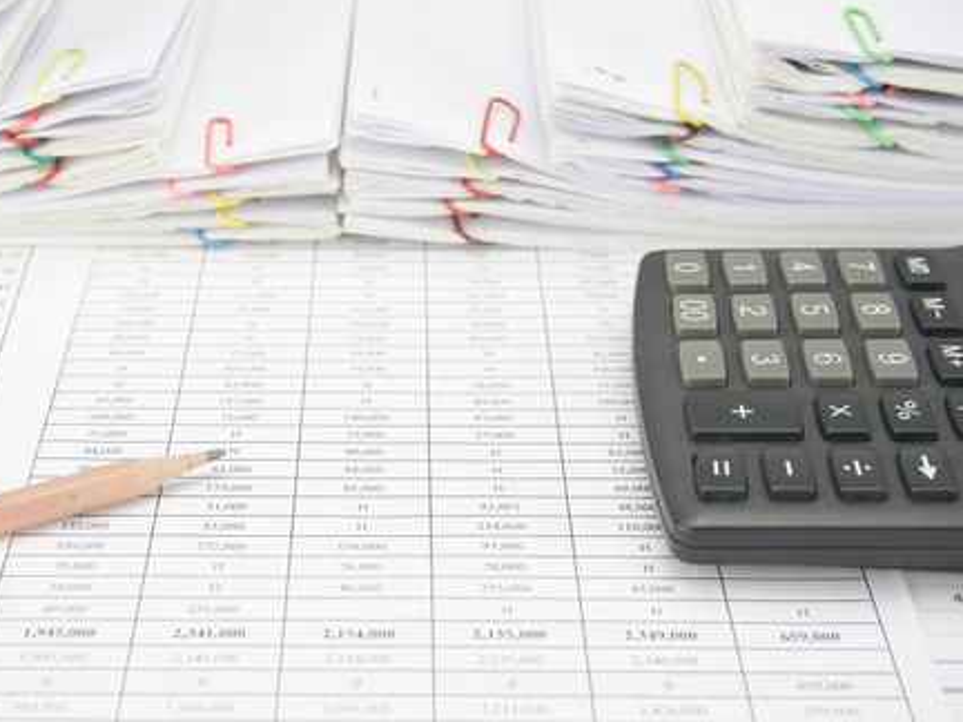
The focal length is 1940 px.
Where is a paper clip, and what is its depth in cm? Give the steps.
Pixel: (678, 92)
Edges: (685, 61), (692, 125)
Span in pixels = sqrt((692 - 685)^2 + (125 - 61)^2) = 64 px
Real span ≈ 2.2 cm
Depth = focal length * real span / span in pixels = 1940 * 2.2 / 64 = 66.7 cm
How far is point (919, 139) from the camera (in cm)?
65.2
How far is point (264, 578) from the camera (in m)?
0.571
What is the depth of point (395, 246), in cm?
69.2
